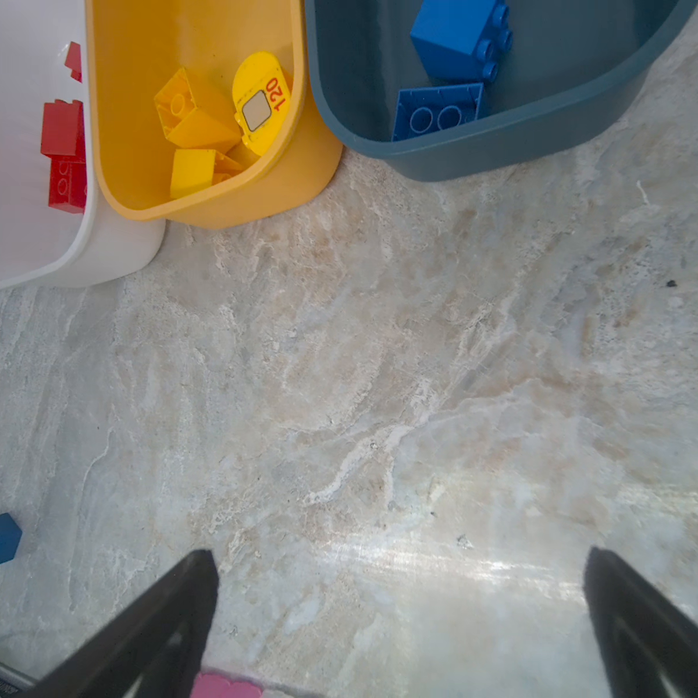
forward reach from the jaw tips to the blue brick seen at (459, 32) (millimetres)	179
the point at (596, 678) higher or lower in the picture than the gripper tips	lower
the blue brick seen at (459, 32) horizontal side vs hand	right
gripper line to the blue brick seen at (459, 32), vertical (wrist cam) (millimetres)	up: 132
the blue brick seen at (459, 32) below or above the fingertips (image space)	above
